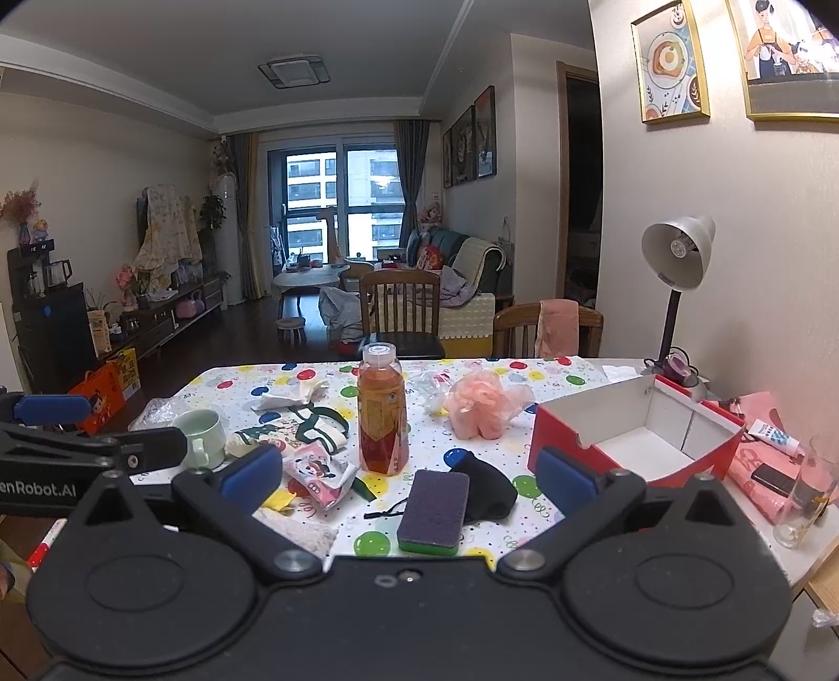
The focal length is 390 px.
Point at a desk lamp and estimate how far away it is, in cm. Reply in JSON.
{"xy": [677, 252], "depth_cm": 57.0}
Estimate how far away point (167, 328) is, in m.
3.05
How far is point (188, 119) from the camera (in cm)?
310.7
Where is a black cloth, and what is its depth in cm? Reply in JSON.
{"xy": [488, 487], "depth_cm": 47.0}
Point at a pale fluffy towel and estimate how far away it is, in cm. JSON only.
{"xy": [304, 529], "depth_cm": 41.8}
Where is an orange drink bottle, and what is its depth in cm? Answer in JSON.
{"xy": [383, 414], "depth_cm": 50.3}
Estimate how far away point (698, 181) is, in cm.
73.1
